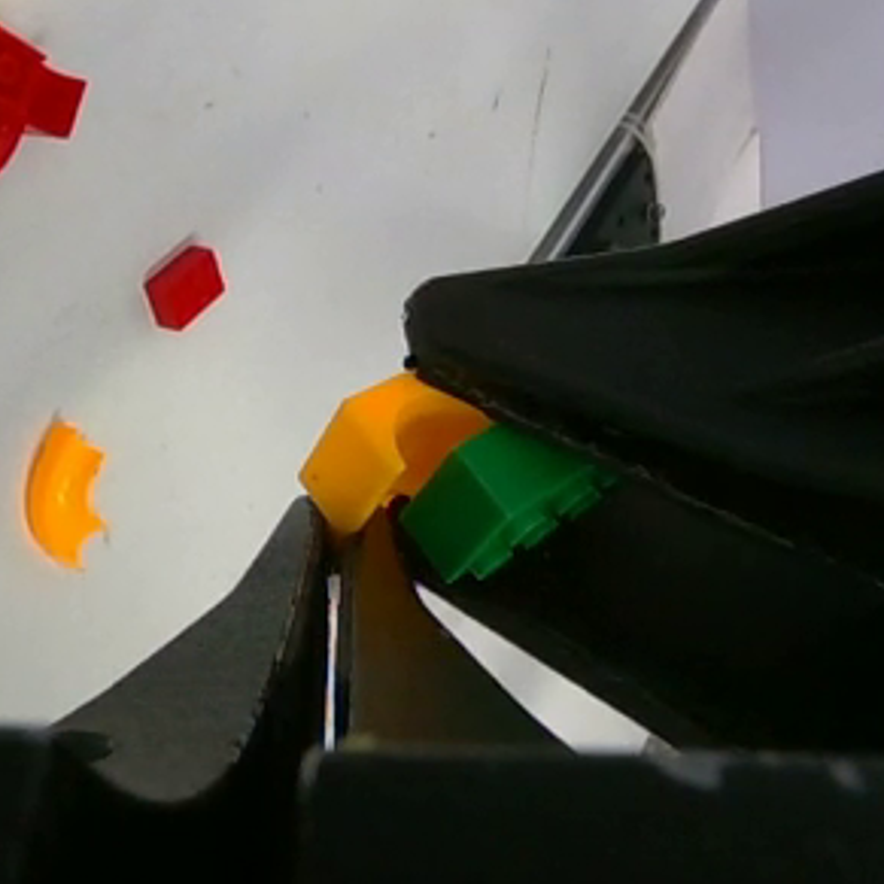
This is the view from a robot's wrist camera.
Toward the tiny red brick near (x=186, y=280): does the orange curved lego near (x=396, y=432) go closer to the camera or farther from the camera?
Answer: farther
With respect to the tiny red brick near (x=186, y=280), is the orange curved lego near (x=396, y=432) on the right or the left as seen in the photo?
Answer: right
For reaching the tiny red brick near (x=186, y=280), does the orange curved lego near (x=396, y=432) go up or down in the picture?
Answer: up
